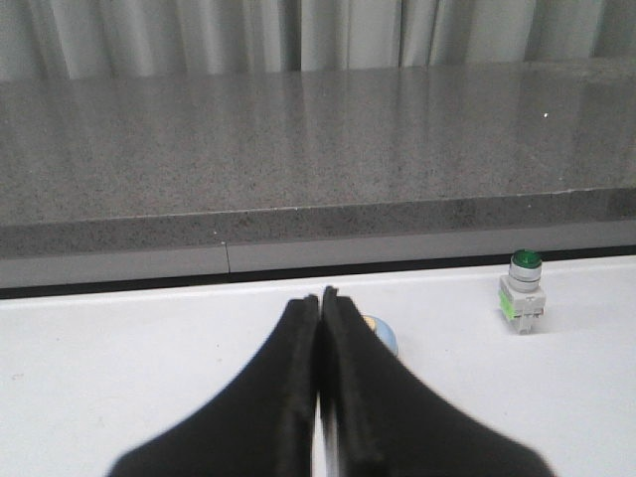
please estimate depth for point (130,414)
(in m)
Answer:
Estimated at 0.414 m.
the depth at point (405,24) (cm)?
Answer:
That's 103.9 cm.
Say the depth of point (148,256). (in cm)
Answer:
Estimated at 54.7 cm.
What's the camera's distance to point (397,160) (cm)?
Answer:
I'd estimate 61.3 cm.
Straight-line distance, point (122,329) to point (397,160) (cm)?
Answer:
Around 37.0 cm, point to point.
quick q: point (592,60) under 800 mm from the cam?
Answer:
no
